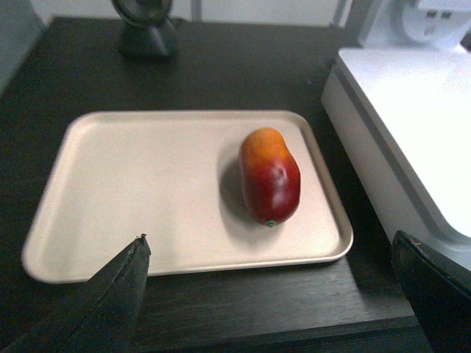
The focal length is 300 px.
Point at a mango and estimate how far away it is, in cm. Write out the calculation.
Position in the image: (270, 176)
Opposite edges: (241, 180), (300, 173)
Size in the image = sqrt((300 - 241)^2 + (180 - 173)^2) = 59 px
Actual size: about 5.7 cm
Depth = focal length * actual size / size in the image = 300 * 5.7 / 59 = 29.0 cm
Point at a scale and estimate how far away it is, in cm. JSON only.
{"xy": [394, 158], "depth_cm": 26.6}
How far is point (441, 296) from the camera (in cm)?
7.7
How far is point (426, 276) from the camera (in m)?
0.08
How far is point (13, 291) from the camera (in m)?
0.24
